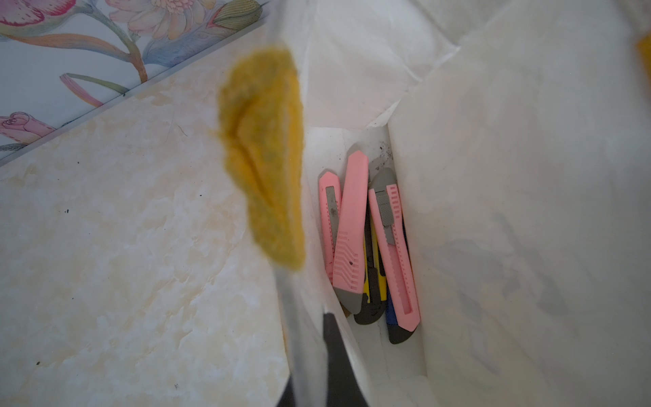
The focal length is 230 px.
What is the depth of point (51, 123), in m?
0.31
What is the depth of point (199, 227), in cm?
28.1
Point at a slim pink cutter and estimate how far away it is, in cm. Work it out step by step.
Position in the image: (383, 192)
Edge pixels: (380, 252), (406, 248)
Span in the image = √((406 − 380)² + (252 − 248)²) = 26 px
Actual span ≈ 2.8 cm
Depth = focal length × actual span ÷ span in the image = 230 × 2.8 ÷ 26 = 24.8 cm
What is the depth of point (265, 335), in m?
0.27
